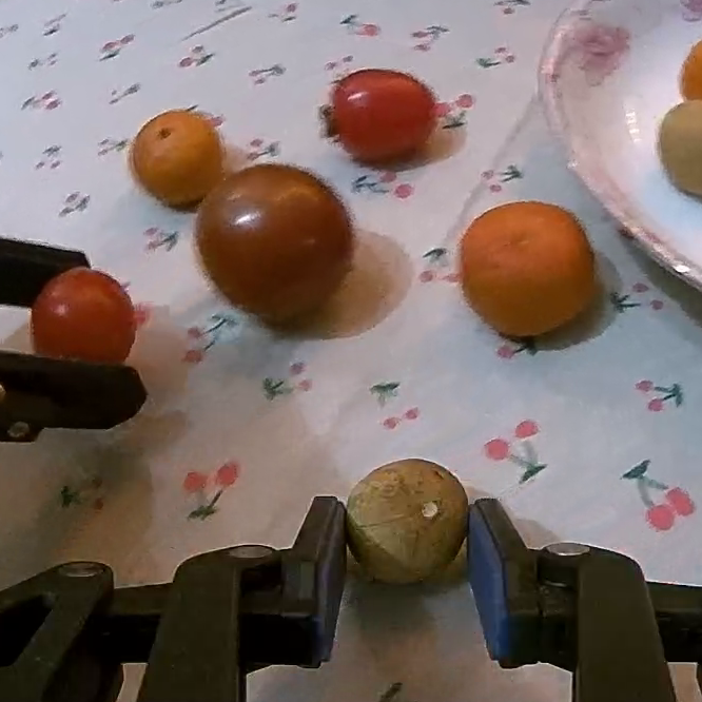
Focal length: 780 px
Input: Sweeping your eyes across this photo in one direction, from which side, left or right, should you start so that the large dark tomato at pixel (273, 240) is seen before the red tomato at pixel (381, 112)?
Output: Left.
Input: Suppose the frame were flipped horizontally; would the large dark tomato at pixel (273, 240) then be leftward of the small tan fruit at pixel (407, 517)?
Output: No.
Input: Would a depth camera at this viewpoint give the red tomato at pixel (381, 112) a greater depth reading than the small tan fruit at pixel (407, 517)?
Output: Yes.
